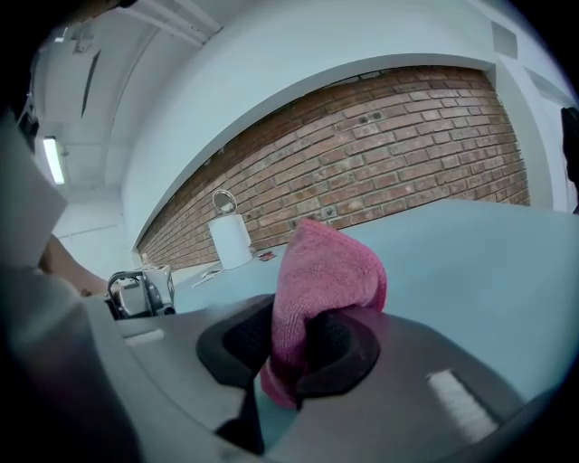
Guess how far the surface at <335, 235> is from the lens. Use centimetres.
Close to 9.7 cm.
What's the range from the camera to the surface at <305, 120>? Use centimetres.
Looks like 54.7 cm.
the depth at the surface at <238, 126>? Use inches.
Depth: 22.6 in.
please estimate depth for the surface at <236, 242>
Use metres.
The camera is 0.543 m from the surface at <236, 242>.
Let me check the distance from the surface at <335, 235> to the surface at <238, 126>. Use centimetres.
Approximately 77.0 cm.
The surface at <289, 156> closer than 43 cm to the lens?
no
